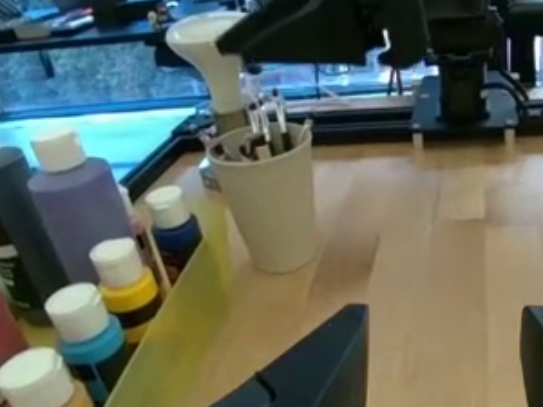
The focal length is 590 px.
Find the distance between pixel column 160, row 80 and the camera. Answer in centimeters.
365.7 centimeters.

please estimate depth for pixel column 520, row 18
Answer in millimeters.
965 millimeters.

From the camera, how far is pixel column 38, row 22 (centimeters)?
219.8 centimeters.

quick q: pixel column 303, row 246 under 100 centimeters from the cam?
Yes.

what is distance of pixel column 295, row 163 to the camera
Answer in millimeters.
458 millimeters.

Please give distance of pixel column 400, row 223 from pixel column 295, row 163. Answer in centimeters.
13.7 centimeters.

